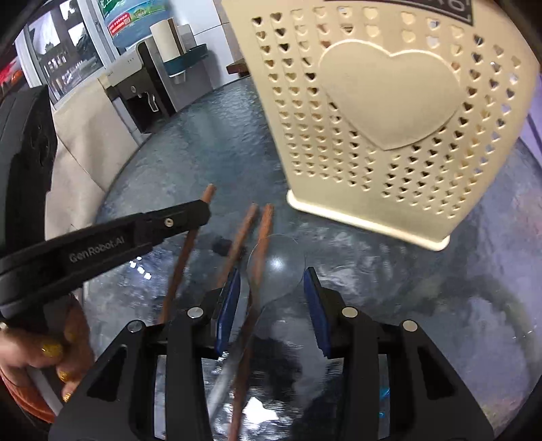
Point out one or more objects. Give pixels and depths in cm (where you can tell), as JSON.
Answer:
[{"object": "holder", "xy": [390, 112], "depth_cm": 6.6}, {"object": "clear plastic spoon", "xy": [278, 265]}]

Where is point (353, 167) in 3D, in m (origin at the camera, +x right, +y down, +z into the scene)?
(0.044, -0.028, 0.103)

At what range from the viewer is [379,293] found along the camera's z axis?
0.362ft

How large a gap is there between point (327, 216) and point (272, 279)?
5.9 cm

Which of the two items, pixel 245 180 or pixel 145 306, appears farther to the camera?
pixel 245 180

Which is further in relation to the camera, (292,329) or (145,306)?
(145,306)

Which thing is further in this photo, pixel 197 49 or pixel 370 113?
pixel 197 49

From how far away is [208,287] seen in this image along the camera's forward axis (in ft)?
0.46

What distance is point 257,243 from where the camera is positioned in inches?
5.83

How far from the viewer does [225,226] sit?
0.17 meters

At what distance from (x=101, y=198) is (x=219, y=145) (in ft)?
2.96

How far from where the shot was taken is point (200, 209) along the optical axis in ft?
0.44

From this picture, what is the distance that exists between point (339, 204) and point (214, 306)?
0.10 meters

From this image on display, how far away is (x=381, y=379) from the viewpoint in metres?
0.08

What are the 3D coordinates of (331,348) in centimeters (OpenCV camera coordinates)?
(2.1, 4.5, 6.1)

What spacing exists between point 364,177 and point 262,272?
87 mm

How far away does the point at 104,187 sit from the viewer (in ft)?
2.49

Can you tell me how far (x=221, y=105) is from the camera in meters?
0.34
